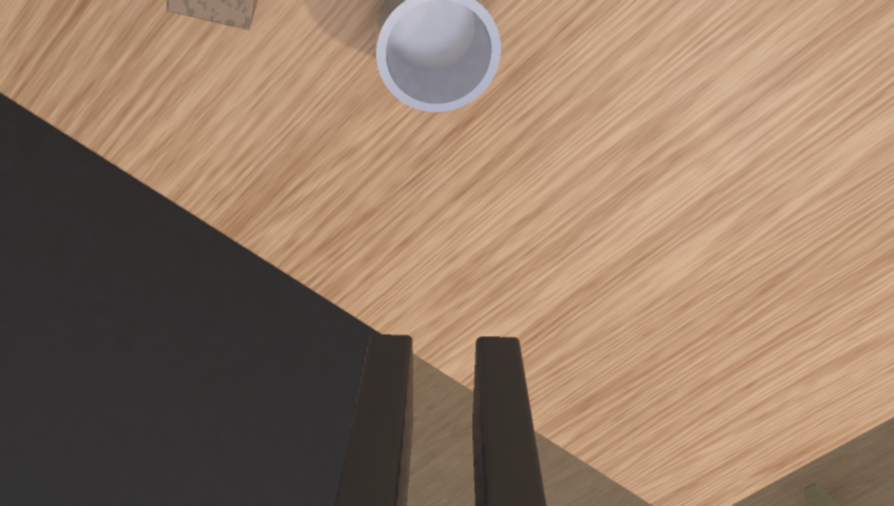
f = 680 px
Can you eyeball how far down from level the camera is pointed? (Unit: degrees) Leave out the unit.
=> 52
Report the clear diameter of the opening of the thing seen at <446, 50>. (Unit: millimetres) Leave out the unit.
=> 44
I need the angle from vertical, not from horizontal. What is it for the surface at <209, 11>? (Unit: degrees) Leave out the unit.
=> 90
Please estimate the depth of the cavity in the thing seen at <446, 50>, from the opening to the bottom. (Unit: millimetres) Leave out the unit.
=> 31
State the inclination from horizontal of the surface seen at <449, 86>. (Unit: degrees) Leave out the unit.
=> 87
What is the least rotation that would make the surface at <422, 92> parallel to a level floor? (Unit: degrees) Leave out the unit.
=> 88
